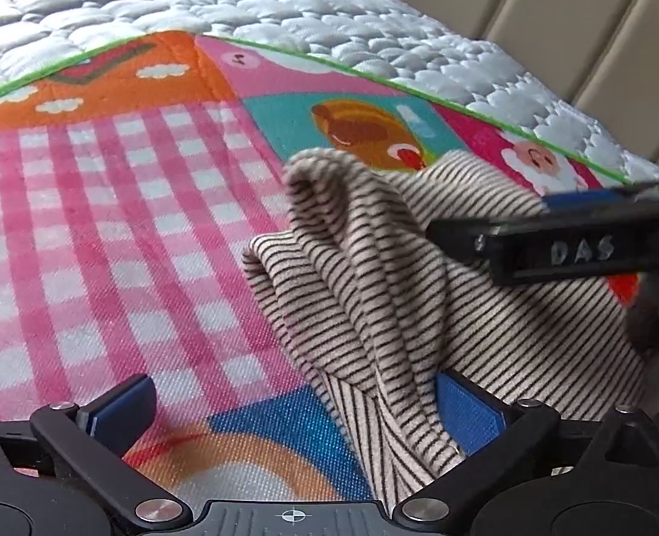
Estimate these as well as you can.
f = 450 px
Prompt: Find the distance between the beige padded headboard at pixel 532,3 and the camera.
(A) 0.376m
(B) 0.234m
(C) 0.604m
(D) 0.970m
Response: C

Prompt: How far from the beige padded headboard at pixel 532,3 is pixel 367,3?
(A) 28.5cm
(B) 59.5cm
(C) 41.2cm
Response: A

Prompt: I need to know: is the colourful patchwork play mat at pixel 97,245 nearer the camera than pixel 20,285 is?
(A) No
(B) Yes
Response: A

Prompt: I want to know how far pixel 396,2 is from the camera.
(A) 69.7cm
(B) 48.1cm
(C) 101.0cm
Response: A

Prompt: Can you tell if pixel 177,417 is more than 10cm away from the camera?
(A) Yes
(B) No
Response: A

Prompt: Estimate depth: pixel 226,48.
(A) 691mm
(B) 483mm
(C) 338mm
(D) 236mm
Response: C

